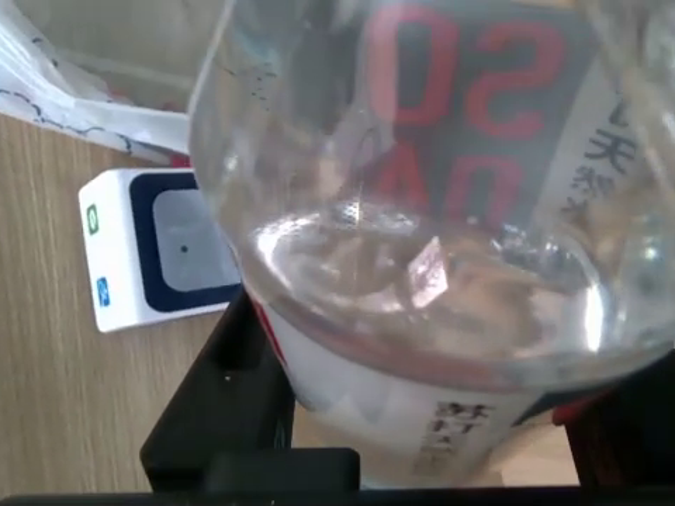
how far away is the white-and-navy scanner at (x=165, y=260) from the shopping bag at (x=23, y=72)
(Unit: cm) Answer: About 12.4 cm
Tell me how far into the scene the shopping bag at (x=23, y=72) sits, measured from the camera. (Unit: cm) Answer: About 25.8 cm
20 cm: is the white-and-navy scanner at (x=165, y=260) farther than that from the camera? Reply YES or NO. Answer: YES
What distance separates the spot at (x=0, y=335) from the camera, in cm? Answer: About 28.0 cm
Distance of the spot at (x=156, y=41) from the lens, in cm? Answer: About 36.9 cm
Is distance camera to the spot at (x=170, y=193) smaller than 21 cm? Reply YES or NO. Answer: NO
